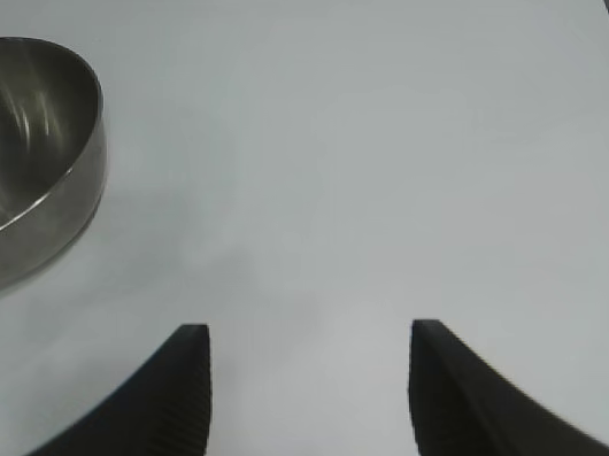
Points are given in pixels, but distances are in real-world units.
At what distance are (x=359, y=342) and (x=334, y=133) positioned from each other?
0.184 metres

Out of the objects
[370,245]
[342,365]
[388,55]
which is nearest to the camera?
[342,365]

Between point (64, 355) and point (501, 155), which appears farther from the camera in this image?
point (501, 155)

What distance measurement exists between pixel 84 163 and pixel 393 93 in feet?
0.865

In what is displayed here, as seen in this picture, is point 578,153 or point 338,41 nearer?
point 578,153

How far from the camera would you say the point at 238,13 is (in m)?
0.581

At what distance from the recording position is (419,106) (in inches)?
18.88

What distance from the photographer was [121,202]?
417mm

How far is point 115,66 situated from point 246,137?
0.158 m

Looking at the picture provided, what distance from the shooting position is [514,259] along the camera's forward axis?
1.241 feet

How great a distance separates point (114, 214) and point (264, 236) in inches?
4.25

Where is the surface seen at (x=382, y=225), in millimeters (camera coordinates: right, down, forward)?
(52, -2, 398)

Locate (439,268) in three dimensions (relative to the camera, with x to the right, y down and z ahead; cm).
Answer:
(8.5, 2.5, 37.5)

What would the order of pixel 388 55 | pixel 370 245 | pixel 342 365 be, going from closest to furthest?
pixel 342 365
pixel 370 245
pixel 388 55

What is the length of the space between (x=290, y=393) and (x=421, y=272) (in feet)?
0.373

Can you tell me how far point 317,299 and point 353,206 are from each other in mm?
81

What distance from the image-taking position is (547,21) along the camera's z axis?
558 mm

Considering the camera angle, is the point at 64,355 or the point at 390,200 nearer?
the point at 64,355

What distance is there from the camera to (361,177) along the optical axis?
42.8 cm

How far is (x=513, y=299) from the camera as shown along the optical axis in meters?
0.359

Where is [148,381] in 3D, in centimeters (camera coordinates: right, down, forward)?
(-2.4, 2.4, 9.3)

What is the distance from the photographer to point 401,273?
372 mm

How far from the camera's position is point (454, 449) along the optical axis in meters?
0.094
